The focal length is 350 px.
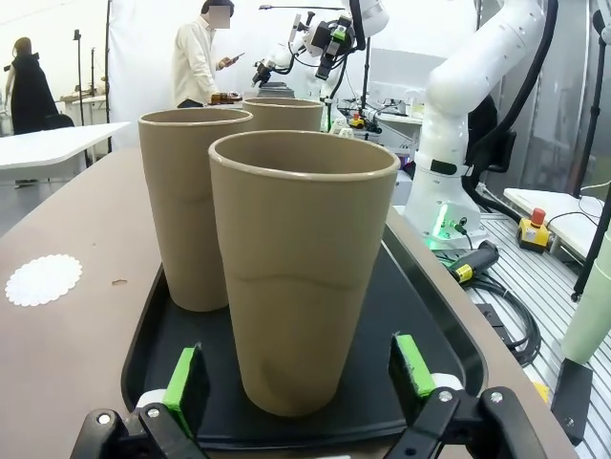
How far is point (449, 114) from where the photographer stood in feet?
2.149

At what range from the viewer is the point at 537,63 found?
1.655ft

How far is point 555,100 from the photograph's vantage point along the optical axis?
7.897 feet

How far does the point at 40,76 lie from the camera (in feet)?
8.387

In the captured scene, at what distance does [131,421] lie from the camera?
0.089m

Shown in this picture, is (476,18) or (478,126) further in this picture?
(476,18)

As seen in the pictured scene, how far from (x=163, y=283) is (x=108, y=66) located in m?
2.682

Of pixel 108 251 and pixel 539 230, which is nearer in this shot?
pixel 108 251

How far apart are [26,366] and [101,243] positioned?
20.3 centimetres

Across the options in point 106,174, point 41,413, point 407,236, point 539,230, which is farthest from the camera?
point 539,230

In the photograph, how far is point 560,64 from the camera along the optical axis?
7.245 feet

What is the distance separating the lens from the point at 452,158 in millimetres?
686

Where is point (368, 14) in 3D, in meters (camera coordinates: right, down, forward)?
(0.161, -0.530, 0.720)

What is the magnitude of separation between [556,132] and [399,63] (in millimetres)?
1753

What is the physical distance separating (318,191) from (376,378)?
17.0 centimetres

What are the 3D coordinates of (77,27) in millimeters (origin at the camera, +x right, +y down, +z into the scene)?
(-3318, -3029, 3682)

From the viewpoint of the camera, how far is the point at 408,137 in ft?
7.554

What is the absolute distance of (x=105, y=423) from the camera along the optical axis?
0.080 m

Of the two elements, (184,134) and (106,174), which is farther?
(106,174)

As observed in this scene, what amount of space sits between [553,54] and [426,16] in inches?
51.21

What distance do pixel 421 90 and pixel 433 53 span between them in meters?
1.345

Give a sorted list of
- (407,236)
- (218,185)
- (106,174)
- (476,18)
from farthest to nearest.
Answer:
1. (476,18)
2. (106,174)
3. (407,236)
4. (218,185)

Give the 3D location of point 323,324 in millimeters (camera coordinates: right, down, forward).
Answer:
(9, 42, 157)
